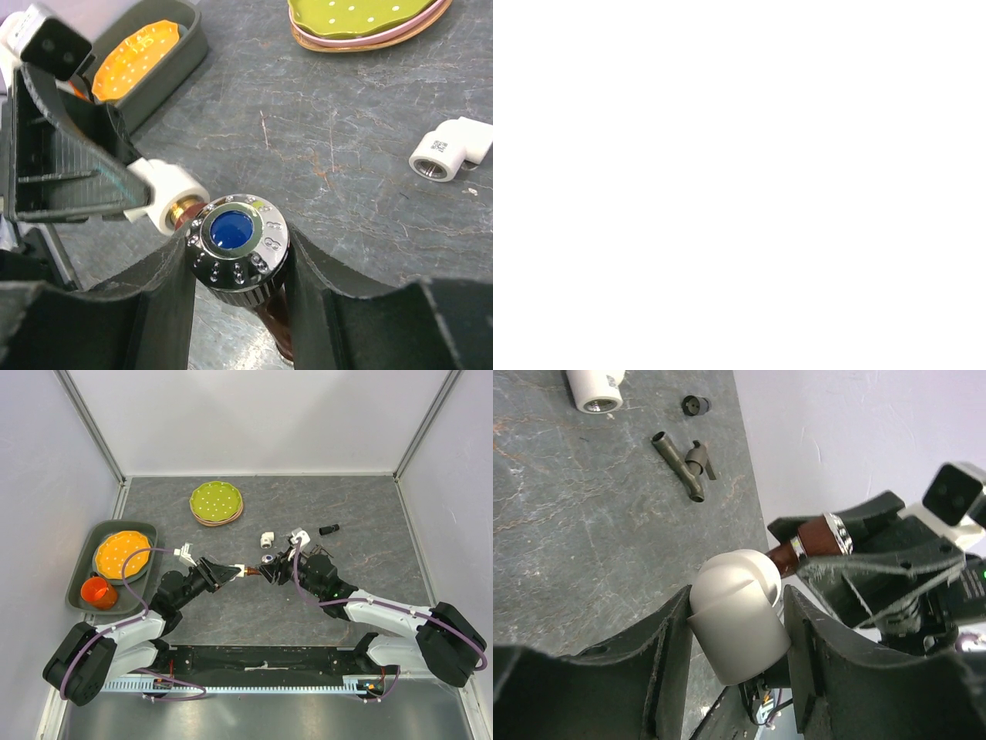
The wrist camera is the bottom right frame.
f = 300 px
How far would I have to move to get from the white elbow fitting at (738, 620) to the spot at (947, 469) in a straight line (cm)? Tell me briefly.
Around 23.6 cm, point to point.
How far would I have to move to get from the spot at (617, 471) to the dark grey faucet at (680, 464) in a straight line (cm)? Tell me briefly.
Around 10.2 cm, point to point.
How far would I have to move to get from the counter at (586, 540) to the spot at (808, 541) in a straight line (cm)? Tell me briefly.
Around 17.8 cm, point to point.
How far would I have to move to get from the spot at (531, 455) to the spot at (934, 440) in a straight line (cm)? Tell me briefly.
Around 76.3 cm, point to point.
